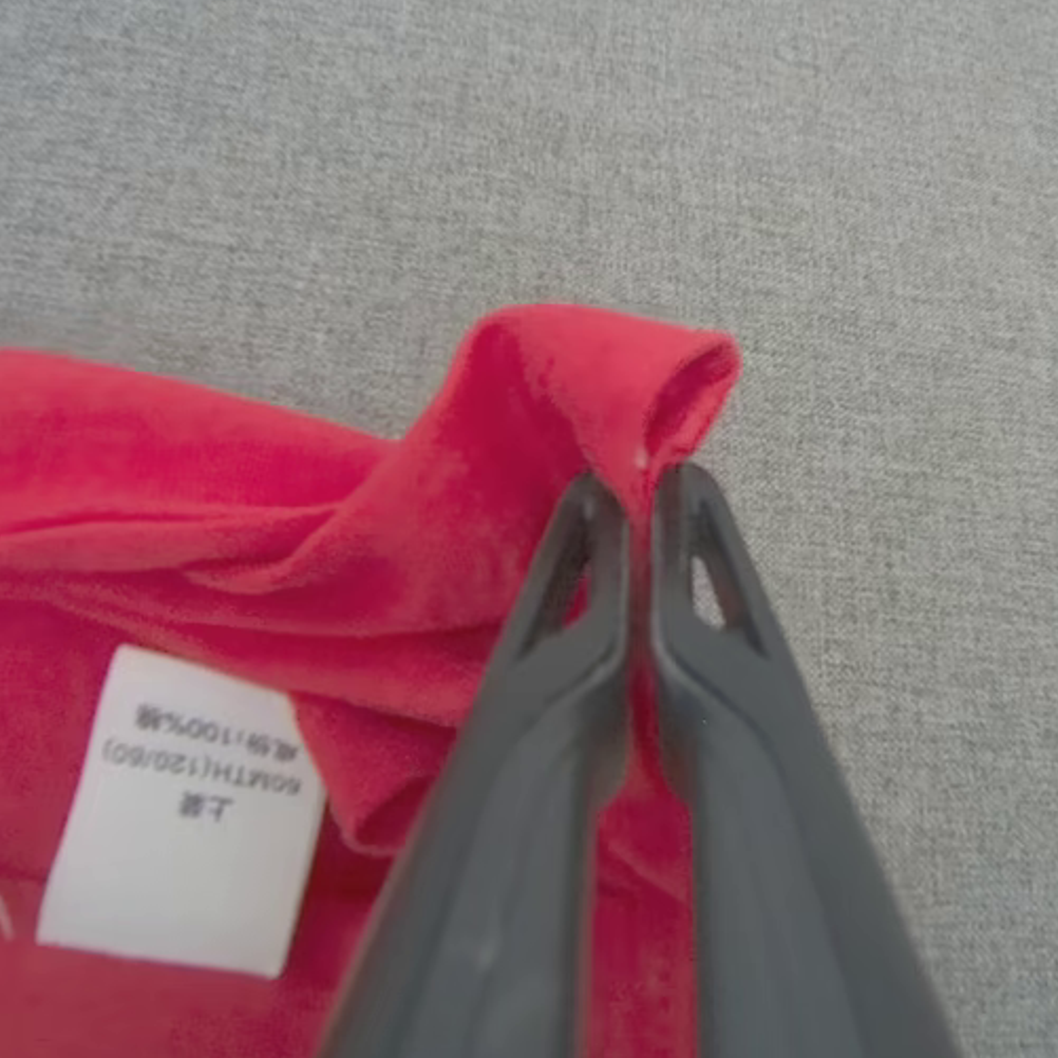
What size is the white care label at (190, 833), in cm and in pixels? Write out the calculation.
True size ≈ 3.1 cm
Opposite edges: (155, 959), (234, 681)
Apparent size = √((234 - 155)² + (959 - 681)²) = 289 px
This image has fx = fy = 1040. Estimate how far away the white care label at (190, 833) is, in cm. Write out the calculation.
Depth = focal length · true size / apparent size = 1040 · 3.1 / 289 = 11.2 cm
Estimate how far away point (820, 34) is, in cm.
22.5
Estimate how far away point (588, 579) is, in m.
0.089
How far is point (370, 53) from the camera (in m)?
0.188
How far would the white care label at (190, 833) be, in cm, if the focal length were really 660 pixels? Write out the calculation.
Depth = focal length · true size / apparent size = 660 · 3.1 / 289 = 7.1 cm
